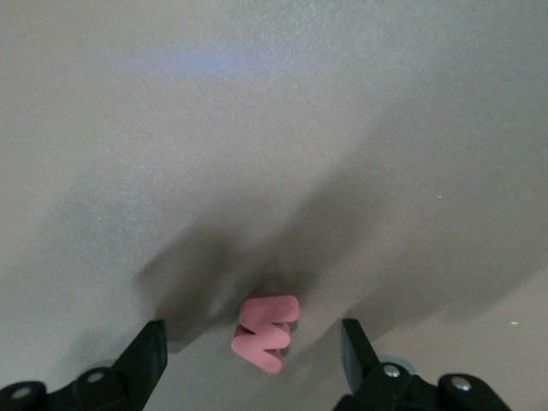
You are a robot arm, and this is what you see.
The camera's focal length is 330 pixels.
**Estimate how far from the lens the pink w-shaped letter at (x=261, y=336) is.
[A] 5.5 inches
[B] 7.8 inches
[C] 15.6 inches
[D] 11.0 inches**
[A] 5.5 inches

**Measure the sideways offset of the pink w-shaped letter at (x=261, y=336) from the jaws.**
Right by 0.2 inches.

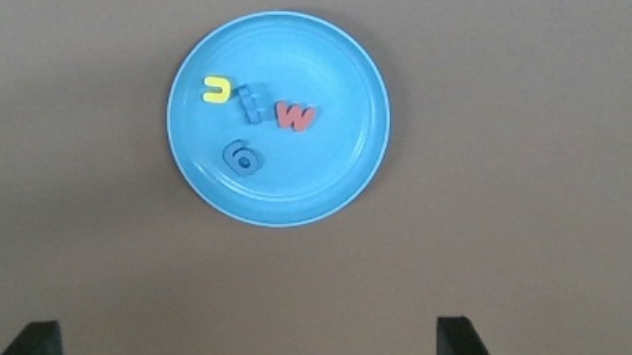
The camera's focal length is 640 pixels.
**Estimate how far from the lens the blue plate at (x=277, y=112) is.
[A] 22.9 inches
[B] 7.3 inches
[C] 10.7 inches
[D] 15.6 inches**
[A] 22.9 inches

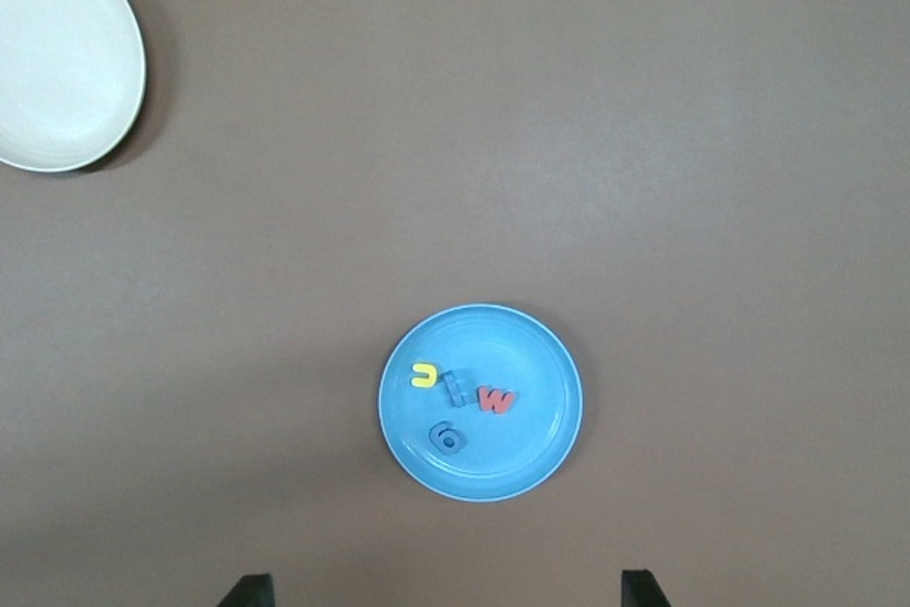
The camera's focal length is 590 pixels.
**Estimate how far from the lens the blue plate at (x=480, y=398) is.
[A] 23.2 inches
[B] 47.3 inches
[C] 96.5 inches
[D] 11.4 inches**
[A] 23.2 inches

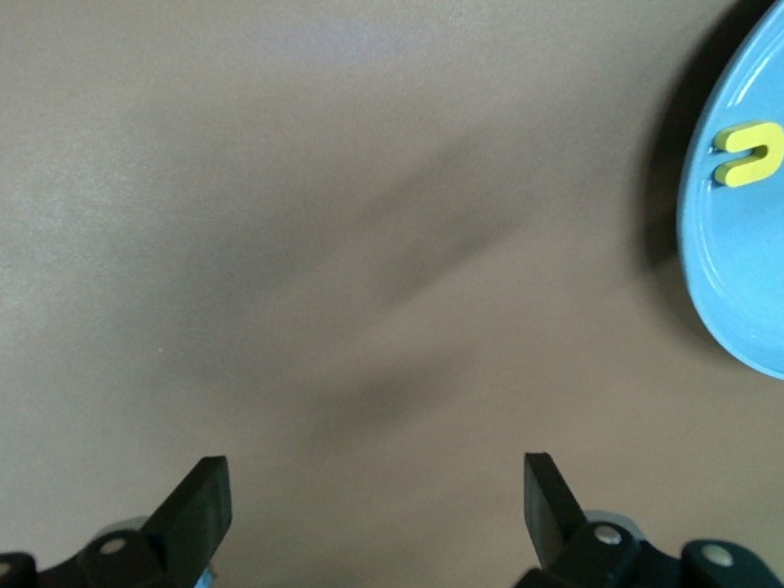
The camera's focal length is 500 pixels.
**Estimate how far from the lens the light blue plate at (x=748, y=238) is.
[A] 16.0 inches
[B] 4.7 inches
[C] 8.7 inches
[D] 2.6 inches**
[C] 8.7 inches

